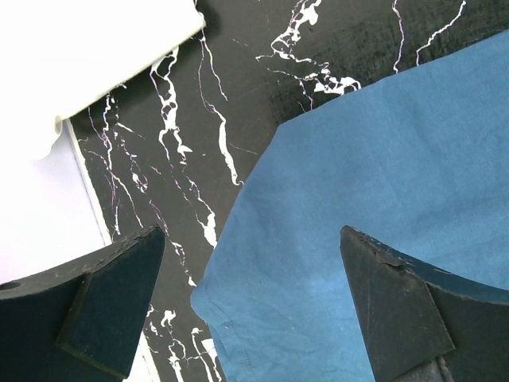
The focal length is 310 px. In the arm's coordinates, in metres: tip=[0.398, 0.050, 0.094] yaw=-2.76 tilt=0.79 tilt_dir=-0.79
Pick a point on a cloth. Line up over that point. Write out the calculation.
Cloth: pixel (400, 161)
Spot straight below the gripper: (293, 204)
Gap right in the image ≈ 0.069 m
Gap up in the image ≈ 0.034 m
Image right, in the arm's axes = (cos(yaw), sin(yaw)) = (cos(-2.76), sin(-2.76)) = (-0.928, -0.372)
Image up, in the arm's axes = (-sin(yaw), cos(yaw)) = (0.372, -0.928)
Move = gap right × image right + gap up × image up = 0.069 × (-0.928, -0.372) + 0.034 × (0.372, -0.928) = (-0.051, -0.057) m
Target = tip + move = (0.398, 0.050) + (-0.051, -0.057) = (0.347, -0.007) m
Distance to move = √((-0.051)² + (-0.057)²) = 0.076 m
Lined up already (within 0.02 m)? 0.076 ≥ 0.02, so no
